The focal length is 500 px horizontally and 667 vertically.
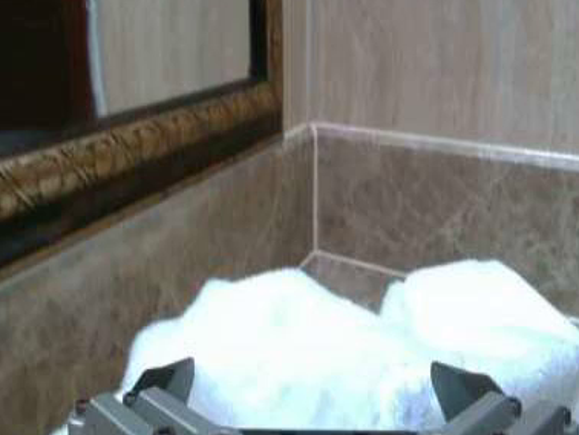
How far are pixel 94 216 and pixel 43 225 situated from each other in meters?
0.04

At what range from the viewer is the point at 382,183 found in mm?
570

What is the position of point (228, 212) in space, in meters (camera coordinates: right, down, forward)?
(-0.056, -0.004, 0.459)

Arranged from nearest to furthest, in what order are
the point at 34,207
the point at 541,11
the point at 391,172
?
the point at 34,207
the point at 541,11
the point at 391,172

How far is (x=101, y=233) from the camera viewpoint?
334 mm

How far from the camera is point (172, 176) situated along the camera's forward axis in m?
0.39

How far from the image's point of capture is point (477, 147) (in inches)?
20.53

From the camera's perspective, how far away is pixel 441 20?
1.697 feet

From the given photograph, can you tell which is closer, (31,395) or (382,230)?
(31,395)

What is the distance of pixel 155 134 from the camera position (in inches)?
13.78

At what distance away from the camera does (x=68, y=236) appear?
1.021 feet

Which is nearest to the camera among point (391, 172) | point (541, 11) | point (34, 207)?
point (34, 207)

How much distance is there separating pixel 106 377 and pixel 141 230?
0.08m

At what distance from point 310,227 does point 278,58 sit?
180 mm

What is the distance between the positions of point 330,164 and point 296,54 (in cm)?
10.5

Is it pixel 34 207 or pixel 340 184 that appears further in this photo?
pixel 340 184

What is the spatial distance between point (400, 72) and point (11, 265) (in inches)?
16.20

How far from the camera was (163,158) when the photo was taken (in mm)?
367

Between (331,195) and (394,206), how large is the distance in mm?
78

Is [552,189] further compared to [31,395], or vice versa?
[552,189]

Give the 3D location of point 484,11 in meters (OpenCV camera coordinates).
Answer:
(0.194, -0.154, 0.497)

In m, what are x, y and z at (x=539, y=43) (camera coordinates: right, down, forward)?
(0.240, -0.126, 0.480)

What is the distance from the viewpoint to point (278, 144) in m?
0.53
